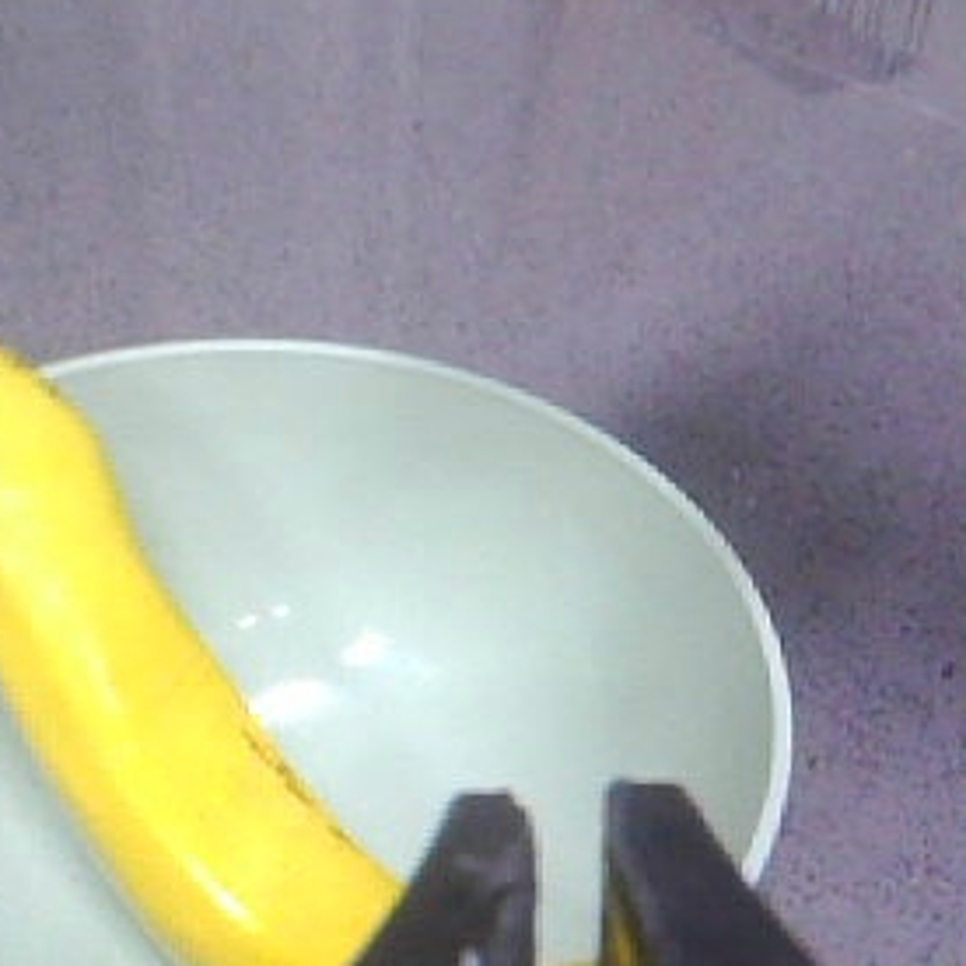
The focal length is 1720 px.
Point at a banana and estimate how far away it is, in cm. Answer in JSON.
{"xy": [250, 880], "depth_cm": 31.9}
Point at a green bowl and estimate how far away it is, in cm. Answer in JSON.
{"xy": [460, 593], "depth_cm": 40.3}
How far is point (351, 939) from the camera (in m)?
0.316
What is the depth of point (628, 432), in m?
0.539
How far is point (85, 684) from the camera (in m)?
0.328
